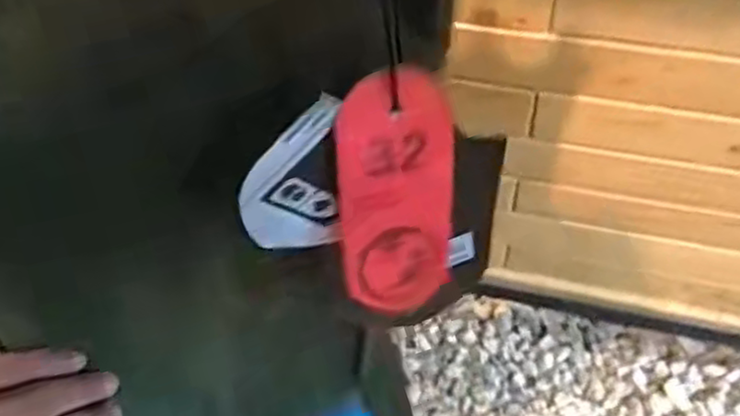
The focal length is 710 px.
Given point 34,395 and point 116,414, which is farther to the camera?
point 116,414

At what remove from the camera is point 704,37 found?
613mm

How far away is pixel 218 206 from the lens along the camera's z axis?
39.6 centimetres

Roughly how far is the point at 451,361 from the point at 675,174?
46.4cm

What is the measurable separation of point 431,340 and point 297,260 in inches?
26.08

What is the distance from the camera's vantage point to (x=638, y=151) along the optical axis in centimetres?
73.8

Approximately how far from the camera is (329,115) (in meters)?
0.179

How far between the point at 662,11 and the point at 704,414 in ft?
2.109

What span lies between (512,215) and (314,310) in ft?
1.439

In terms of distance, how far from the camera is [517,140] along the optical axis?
2.505ft

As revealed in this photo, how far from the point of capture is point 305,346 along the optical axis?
0.496 m

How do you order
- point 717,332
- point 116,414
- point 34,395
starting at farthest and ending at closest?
1. point 717,332
2. point 116,414
3. point 34,395

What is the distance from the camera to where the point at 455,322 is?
1.115m

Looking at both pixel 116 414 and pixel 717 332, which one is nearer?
pixel 116 414

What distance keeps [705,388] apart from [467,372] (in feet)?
1.102

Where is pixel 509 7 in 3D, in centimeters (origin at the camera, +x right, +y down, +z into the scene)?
(12.3, -17.7, 62.9)

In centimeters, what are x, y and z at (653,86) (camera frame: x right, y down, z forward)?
(26.5, -11.4, 66.7)

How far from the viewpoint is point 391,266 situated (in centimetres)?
20.5

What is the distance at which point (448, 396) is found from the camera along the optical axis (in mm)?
1044

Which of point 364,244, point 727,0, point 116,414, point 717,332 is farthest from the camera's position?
point 717,332

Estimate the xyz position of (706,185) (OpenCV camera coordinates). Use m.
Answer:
(0.356, -0.024, 0.755)

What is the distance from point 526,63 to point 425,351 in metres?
0.541

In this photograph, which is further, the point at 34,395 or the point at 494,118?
the point at 494,118
